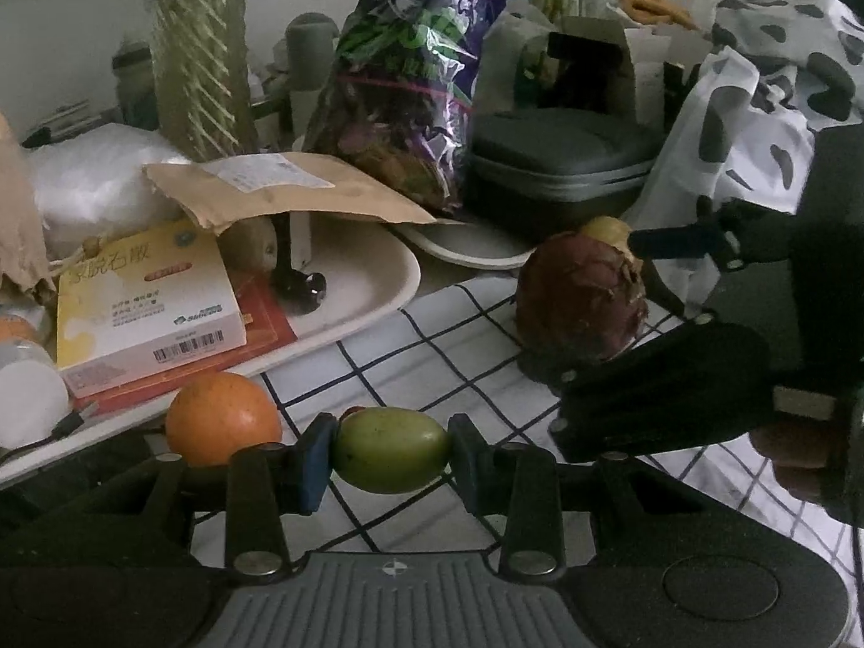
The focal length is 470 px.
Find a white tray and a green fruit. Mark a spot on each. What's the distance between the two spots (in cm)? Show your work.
White tray: at (363, 284), depth ~ 30.5 cm
Green fruit: at (391, 457), depth ~ 13.1 cm
Gap across the image ~ 6.5 cm
Depth gap = 30.5 - 13.1 = 17.4 cm
Total distance = sqrt(gap across the image**2 + depth gap**2) = sqrt(6.5**2 + 17.4**2) = 18.6 cm
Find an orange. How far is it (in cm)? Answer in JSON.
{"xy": [224, 418], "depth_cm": 17.4}
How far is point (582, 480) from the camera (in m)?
0.090
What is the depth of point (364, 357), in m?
0.261
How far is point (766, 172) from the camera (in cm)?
29.7
